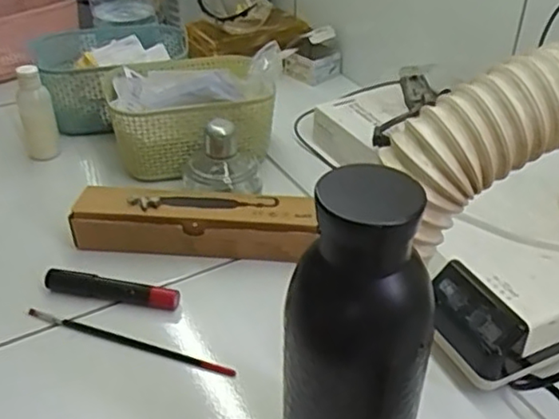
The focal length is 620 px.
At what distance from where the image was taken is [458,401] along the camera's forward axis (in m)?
0.429

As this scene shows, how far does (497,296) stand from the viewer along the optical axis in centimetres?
40.9

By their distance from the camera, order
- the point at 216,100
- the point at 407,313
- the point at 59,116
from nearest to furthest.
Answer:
the point at 407,313 < the point at 216,100 < the point at 59,116

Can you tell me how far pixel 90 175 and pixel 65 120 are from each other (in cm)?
8.8

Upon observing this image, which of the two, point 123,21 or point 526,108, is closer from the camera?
point 526,108

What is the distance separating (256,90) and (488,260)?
27.6cm

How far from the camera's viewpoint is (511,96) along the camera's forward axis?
0.331 metres

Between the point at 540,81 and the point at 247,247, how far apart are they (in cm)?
28.4

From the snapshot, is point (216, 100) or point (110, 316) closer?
point (110, 316)

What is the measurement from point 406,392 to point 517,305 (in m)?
0.140

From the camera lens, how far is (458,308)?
1.368 feet

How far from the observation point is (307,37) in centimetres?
77.2

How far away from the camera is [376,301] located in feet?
0.879

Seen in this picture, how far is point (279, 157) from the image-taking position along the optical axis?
2.216ft

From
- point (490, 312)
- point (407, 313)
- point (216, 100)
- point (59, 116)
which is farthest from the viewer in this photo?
point (59, 116)

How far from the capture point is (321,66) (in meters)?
0.798

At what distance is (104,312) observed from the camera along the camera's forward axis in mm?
490

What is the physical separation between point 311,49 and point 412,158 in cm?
50.4

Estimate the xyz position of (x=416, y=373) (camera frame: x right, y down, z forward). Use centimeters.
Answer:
(6.6, 7.9, 29.7)

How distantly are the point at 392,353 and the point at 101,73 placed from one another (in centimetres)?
49.0

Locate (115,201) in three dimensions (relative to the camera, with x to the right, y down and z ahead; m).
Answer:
(-0.140, -0.007, 0.535)

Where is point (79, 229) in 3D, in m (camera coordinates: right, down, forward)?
(-0.168, 0.017, 0.528)
